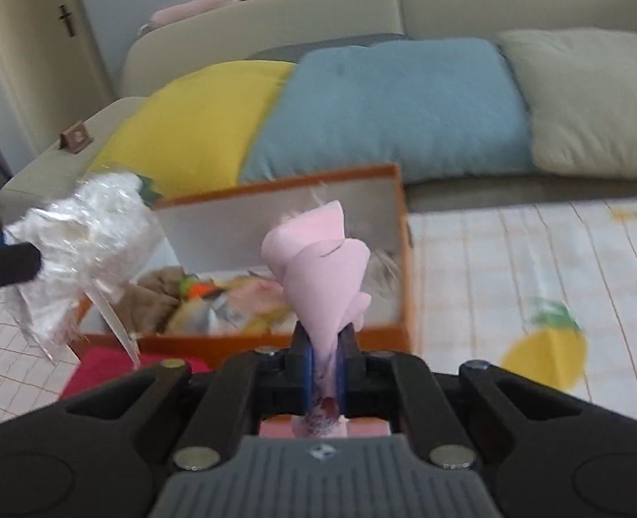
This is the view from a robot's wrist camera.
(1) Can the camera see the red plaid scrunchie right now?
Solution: nope
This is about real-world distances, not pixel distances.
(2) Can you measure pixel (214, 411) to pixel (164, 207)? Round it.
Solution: 46cm
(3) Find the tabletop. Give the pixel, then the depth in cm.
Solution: (595, 278), 38cm
